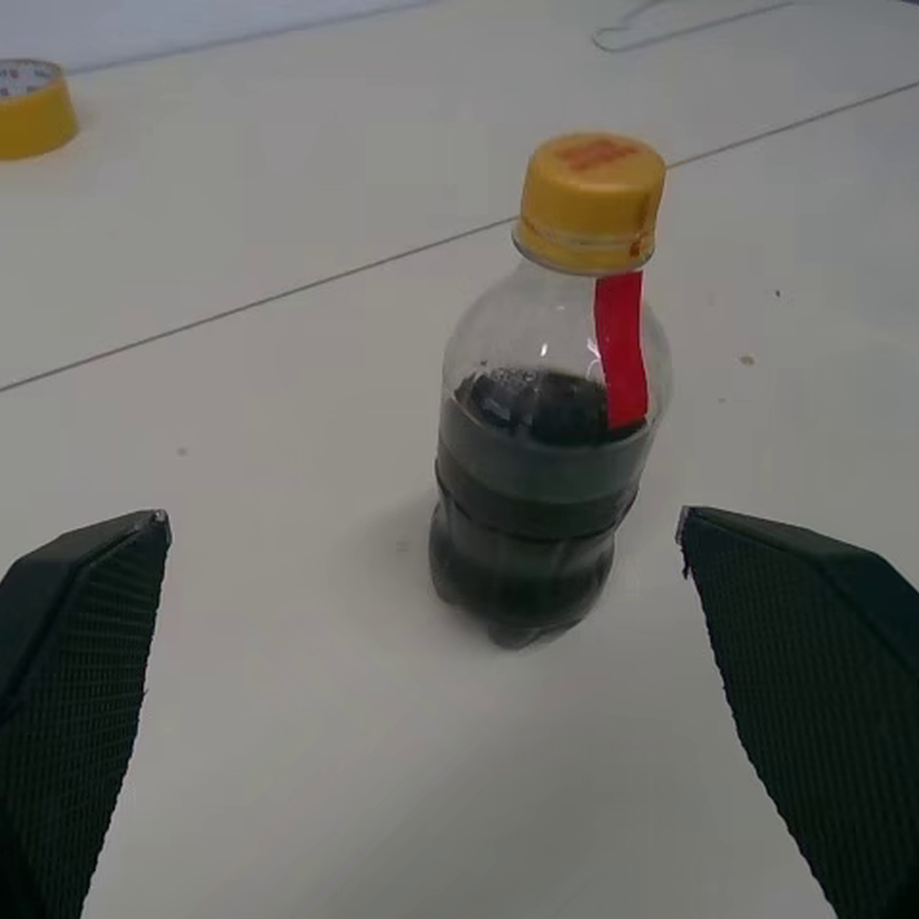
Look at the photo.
1. How wide does the bottle located at 554,364 measure?
5.8cm
2. will need to grip the yellow cap located at 592,190, how wide is it
2.7cm
3. Which one is more in the foreground, the yellow cap located at 592,190 or the bottle located at 554,364?
the yellow cap
